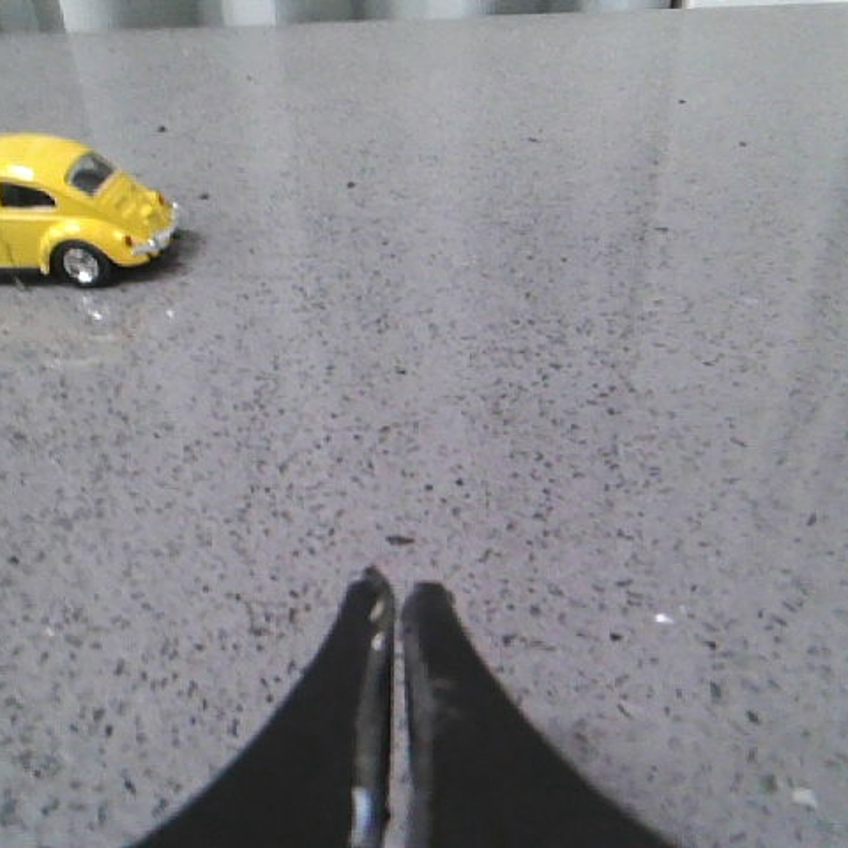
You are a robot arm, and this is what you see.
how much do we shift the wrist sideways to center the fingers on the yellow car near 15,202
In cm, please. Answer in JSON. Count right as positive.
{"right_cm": -12.3}
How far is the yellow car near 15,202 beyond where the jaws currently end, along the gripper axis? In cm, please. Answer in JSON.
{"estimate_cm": 19.4}
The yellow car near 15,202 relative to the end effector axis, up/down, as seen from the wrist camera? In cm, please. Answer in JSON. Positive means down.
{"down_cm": -3.3}
